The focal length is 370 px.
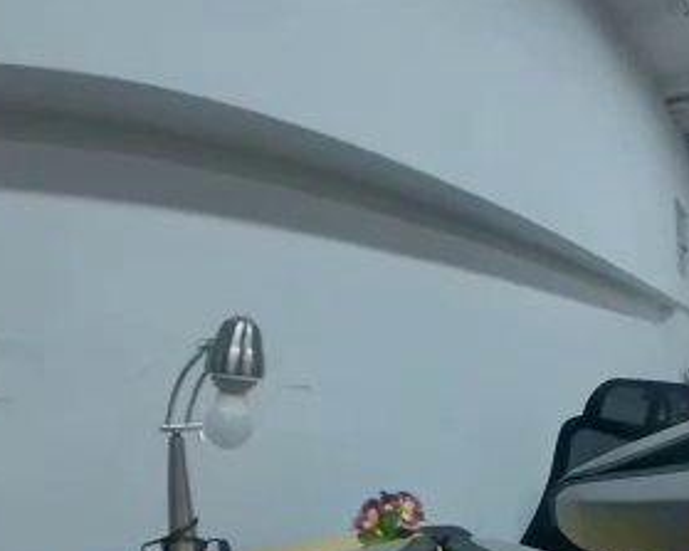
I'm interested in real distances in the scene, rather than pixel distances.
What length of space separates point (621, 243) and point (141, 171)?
1816 millimetres

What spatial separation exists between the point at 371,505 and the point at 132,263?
0.613m

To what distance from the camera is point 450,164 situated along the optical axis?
3.067ft

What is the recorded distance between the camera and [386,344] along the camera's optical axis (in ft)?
3.110

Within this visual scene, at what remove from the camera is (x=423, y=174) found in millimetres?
887

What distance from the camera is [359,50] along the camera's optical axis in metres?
0.846

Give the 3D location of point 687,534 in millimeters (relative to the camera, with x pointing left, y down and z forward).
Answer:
(-101, 76, 64)

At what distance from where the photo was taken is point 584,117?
54.61 inches

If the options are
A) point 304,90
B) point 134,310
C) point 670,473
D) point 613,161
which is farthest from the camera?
point 613,161

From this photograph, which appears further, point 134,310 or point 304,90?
point 304,90

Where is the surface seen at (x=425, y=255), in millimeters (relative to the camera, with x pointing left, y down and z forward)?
(-227, -60, 1048)

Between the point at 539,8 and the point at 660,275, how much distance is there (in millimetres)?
1629

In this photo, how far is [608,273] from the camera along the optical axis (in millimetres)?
1475

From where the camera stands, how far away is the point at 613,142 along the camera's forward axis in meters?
1.540

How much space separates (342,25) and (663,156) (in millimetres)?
2474

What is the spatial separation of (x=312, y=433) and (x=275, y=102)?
0.701 meters

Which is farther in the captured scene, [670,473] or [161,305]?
[161,305]

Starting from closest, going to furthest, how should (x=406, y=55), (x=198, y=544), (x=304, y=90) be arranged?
(x=198, y=544), (x=304, y=90), (x=406, y=55)

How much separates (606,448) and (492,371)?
438mm

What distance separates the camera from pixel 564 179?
1.229 metres

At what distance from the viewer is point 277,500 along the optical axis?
0.752 m

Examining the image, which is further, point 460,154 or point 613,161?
point 613,161

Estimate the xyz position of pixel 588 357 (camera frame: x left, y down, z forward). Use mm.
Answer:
(-1121, 351, 1445)
